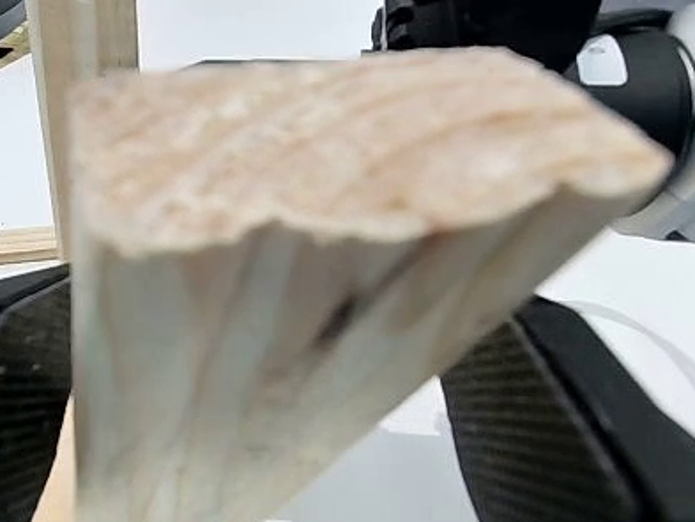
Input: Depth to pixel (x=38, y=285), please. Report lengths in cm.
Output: About 7.3cm.
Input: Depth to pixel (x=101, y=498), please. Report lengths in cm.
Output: About 8.1cm.
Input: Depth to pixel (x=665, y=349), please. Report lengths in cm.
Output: About 33.7cm.
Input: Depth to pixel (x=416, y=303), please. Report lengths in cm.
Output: About 6.3cm.
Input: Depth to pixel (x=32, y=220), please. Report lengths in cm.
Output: About 35.5cm.
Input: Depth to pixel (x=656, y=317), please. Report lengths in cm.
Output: About 35.4cm.
